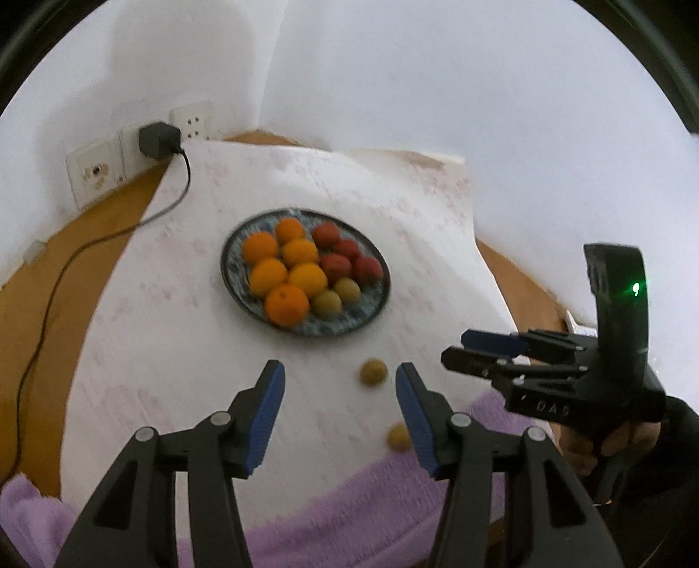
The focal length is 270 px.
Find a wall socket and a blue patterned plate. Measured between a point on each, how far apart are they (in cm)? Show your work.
Wall socket: at (192, 119), depth ~ 32.7 cm
Blue patterned plate: at (353, 318), depth ~ 25.2 cm
Gap across the image ~ 41.6 cm
Depth gap = 32.7 - 25.2 = 7.5 cm
Distance = sqrt(gap across the image**2 + depth gap**2) = sqrt(41.6**2 + 7.5**2) = 42.3 cm
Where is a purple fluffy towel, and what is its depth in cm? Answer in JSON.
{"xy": [382, 517], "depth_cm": 14.8}
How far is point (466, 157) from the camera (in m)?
0.38
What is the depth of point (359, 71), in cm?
34.4
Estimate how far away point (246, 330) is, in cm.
22.2
